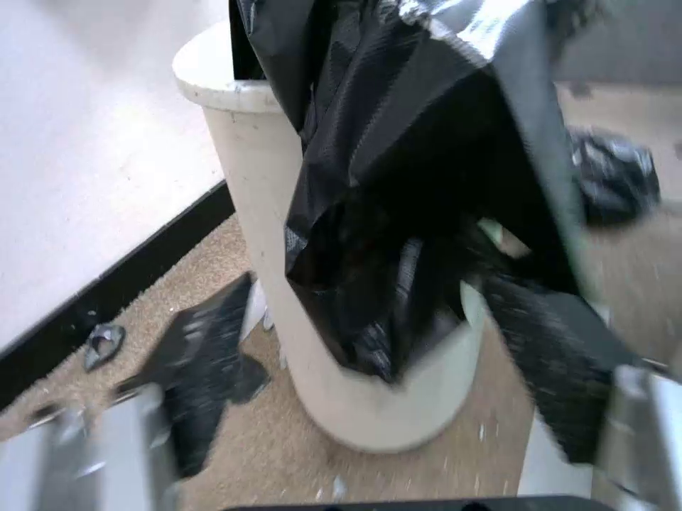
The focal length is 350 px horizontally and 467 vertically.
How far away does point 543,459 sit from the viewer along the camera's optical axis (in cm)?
30.8

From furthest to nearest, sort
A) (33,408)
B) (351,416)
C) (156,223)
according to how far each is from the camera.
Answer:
(156,223), (33,408), (351,416)

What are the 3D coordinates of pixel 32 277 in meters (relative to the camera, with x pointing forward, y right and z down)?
(0.439, -0.393, 0.018)

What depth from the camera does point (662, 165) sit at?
1.864 ft

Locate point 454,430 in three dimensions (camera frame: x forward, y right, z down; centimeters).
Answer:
(33.8, 11.0, 12.5)

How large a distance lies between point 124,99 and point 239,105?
42.0 cm

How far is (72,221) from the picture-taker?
1.518 ft

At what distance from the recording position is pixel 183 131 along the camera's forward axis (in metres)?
0.560

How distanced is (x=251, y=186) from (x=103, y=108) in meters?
0.383

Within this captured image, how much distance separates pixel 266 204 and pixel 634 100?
34.41 inches

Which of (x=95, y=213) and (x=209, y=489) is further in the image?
(x=95, y=213)

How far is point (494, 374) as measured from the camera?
0.366 m

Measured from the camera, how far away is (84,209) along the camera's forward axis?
0.471m

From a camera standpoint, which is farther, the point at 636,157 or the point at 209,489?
the point at 636,157

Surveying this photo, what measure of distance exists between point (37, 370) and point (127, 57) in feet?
1.099

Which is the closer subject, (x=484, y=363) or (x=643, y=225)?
(x=484, y=363)

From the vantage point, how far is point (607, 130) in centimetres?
66.8

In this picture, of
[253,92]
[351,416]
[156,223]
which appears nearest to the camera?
[253,92]

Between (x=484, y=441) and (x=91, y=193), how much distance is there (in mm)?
537

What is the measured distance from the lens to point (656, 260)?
0.447 m

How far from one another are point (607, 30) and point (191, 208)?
36.22 inches

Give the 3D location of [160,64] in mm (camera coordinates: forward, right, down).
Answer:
(509, -267, -215)

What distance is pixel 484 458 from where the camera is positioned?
317mm
